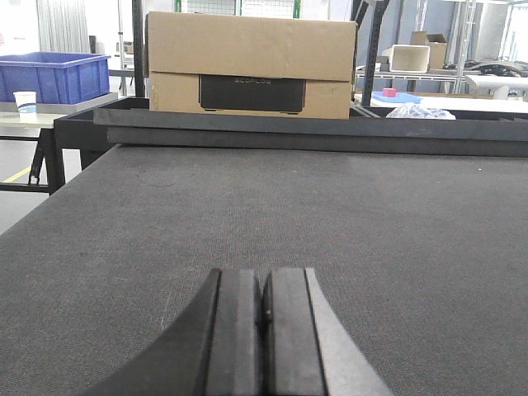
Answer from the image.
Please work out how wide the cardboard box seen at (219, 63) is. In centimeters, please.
20.6 cm
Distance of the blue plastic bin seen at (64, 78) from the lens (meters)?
1.388 m
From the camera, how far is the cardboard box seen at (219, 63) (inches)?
34.9 in
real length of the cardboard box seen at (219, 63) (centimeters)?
44.1 cm
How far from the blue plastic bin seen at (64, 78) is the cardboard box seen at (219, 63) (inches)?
29.9 in
